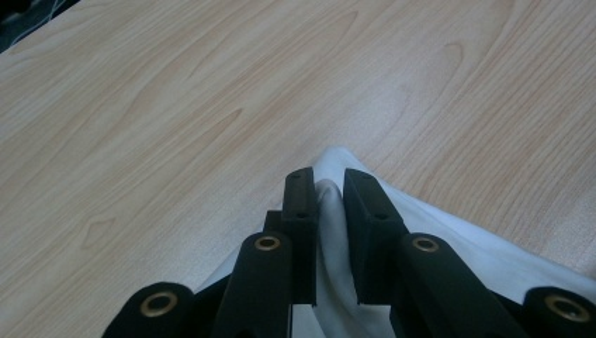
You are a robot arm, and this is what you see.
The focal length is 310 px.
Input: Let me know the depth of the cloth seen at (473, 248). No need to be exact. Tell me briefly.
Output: Estimated at 11 cm.
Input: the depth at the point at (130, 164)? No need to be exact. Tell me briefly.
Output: 18 cm.
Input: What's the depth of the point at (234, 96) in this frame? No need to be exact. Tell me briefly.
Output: Roughly 18 cm from the viewpoint.
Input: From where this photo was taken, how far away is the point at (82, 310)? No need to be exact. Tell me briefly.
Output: That's 15 cm.
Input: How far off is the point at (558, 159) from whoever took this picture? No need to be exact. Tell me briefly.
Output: Maybe 14 cm.
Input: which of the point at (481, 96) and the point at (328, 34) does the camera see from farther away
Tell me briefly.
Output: The point at (328, 34).
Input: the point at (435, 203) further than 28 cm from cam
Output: no
